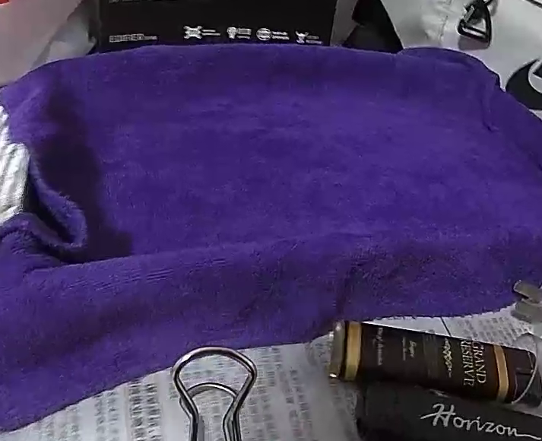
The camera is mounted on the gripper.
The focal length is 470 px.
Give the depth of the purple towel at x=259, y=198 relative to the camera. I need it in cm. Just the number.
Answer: 21.4
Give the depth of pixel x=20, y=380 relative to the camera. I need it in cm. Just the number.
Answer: 11.6
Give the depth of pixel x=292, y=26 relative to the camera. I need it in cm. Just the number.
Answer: 41.1
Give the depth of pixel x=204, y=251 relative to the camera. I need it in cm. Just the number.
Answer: 13.4
